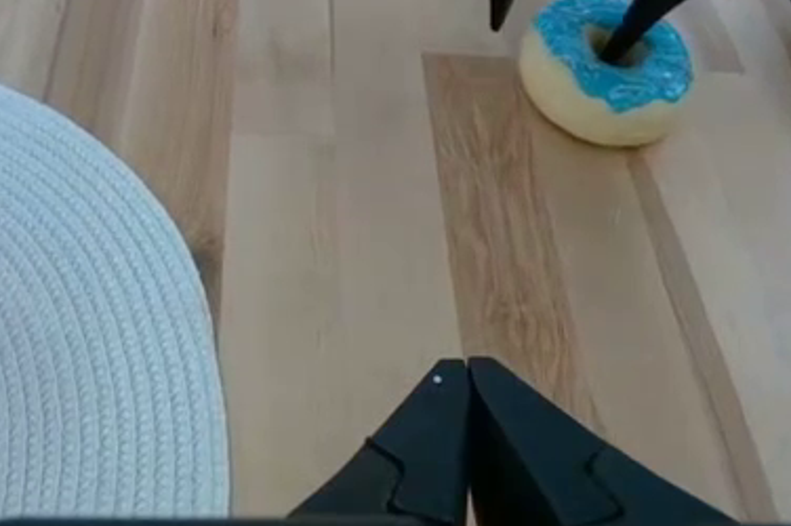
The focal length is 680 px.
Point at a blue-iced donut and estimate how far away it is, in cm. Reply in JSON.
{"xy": [611, 102], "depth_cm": 30.0}
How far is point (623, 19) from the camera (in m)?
0.308
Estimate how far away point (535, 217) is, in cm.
28.8
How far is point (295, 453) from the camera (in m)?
0.222
